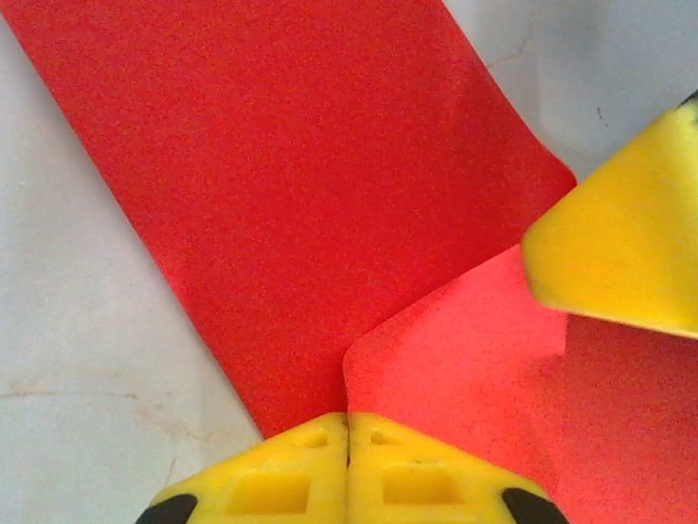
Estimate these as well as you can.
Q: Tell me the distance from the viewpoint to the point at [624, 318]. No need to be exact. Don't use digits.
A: Seventy-seven millimetres.
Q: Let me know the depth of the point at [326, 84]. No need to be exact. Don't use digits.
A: One hundred fourteen millimetres.
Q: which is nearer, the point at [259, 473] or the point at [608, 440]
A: The point at [259, 473].
